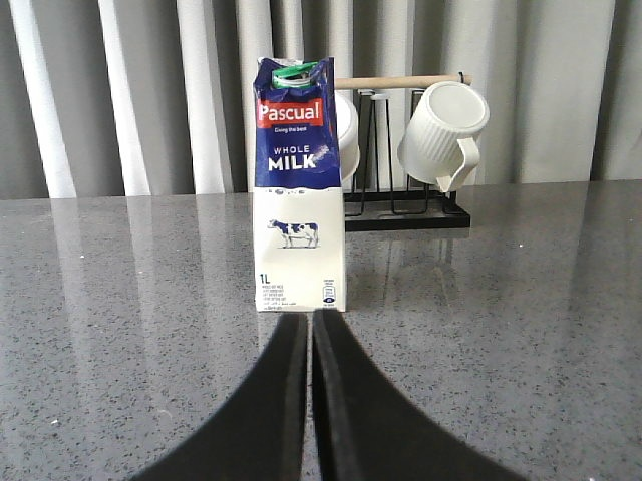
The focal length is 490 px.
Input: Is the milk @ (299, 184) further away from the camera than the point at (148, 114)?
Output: nope
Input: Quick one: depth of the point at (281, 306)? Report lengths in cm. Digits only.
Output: 40.5
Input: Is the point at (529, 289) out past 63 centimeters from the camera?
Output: nope
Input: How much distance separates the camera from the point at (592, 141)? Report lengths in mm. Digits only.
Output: 781
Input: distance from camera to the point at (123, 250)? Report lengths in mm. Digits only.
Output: 560
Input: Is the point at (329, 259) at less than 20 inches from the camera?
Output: yep
